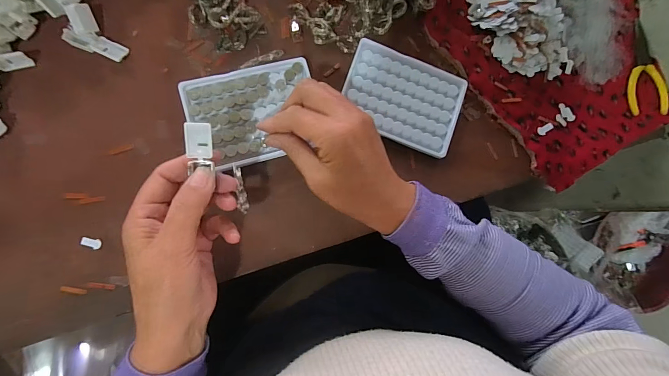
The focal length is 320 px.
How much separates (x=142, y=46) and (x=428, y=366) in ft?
1.30

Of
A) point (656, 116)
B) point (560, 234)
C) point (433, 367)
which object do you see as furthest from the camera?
point (560, 234)

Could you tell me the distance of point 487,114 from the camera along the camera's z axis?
37.7cm

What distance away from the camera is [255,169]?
341 mm

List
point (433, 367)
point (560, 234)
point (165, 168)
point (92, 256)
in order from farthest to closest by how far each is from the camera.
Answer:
1. point (560, 234)
2. point (92, 256)
3. point (165, 168)
4. point (433, 367)

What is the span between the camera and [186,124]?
0.815 ft

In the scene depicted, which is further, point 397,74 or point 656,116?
point 656,116

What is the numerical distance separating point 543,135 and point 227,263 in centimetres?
38.3

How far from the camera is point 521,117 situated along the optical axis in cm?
37.7

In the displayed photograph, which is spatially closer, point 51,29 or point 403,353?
point 403,353

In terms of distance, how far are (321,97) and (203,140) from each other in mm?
100

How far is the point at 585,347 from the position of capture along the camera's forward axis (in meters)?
0.27

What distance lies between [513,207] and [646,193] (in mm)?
305

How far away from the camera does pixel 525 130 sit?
1.245 feet

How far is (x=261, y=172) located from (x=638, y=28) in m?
0.50

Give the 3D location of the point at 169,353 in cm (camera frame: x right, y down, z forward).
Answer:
(-12.1, 12.2, 23.8)

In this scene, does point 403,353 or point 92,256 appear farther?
point 92,256

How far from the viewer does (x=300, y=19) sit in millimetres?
350

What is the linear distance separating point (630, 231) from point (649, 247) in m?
0.10

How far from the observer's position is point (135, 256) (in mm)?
237

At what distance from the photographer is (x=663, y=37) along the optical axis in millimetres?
394

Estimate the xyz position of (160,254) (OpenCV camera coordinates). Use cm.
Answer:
(-12.3, 4.7, 22.9)

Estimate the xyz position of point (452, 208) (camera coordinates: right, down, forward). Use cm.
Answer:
(10.8, 1.9, 29.8)
